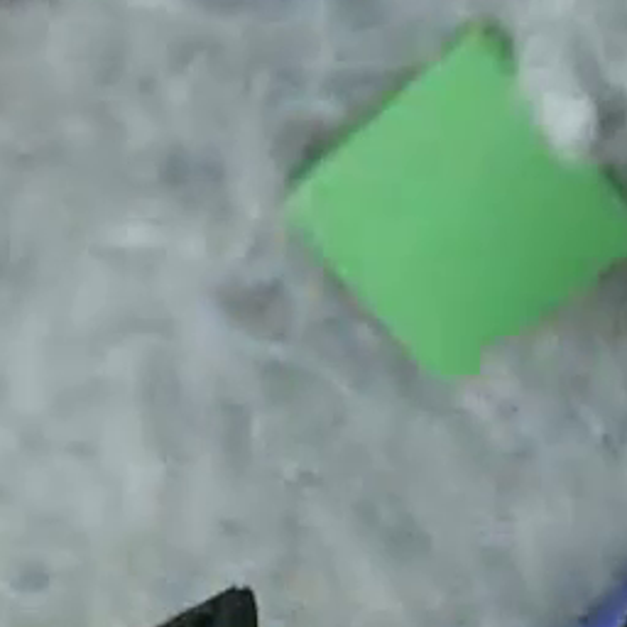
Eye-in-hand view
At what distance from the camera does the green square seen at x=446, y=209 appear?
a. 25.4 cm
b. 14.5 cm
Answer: b
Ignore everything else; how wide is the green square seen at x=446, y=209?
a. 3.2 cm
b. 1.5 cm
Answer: a
